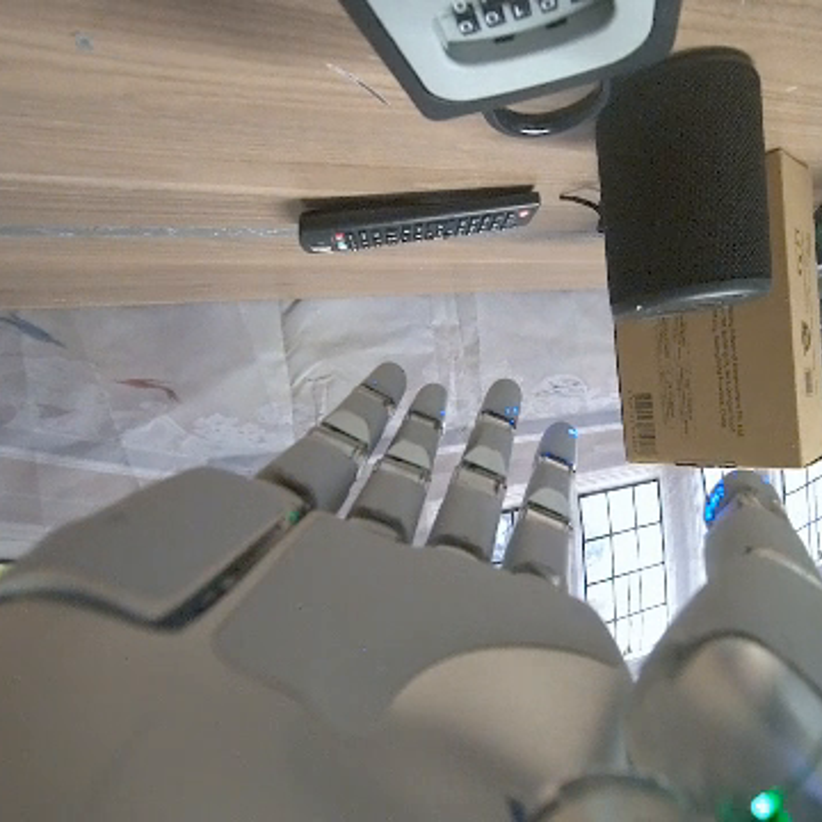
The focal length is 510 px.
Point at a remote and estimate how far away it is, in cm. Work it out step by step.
Pixel: (373, 224)
Opposite edges: (299, 233), (539, 200)
Size in pixels = √((539 − 299)² + (233 − 200)²) = 242 px
Real size ≈ 16.7 cm
Distance = focal length × real size / size in pixels = 510 × 16.7 / 242 = 35.2 cm
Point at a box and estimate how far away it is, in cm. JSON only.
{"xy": [718, 364], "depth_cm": 39.1}
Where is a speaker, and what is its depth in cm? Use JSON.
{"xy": [683, 144], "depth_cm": 23.5}
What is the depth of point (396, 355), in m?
0.69
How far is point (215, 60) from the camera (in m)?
0.20
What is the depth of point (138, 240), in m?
0.38
